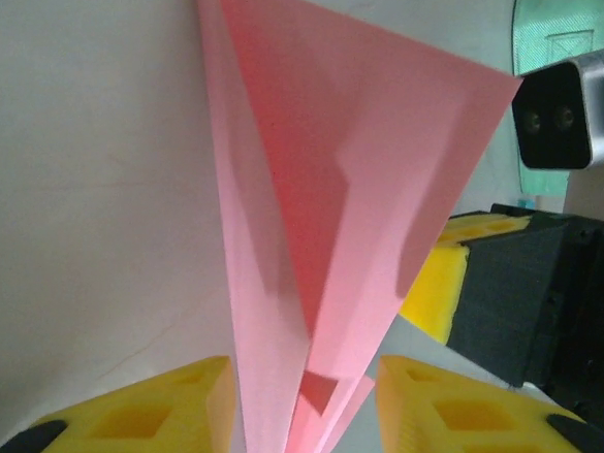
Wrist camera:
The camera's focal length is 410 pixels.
If I'm looking through this camera, how far away is point x=71, y=193? Tell me briefly. Approximately 8.9 centimeters.
Tell me: point x=454, y=64 or point x=501, y=190, which is nearer the camera? Answer in a sentence. The closer one is point x=454, y=64.
From where this photo was taken, how far away is point x=30, y=257? Answer in a sentence. I'd estimate 8.4 centimeters.
Checking: how far is point x=274, y=127 from point x=134, y=60? Tell me briefly. Roughly 4.3 centimeters.
At what distance from the camera does point x=339, y=56 appear? Answer in a sentence. Its depth is about 8.0 centimeters.
Work out how far point x=134, y=60 is from the camera's viewpoint. Answer in a sentence. Its depth is about 9.7 centimeters.
In this picture, how far from the camera is point x=274, y=127? Tell me briefly. Roughly 8.2 centimeters.
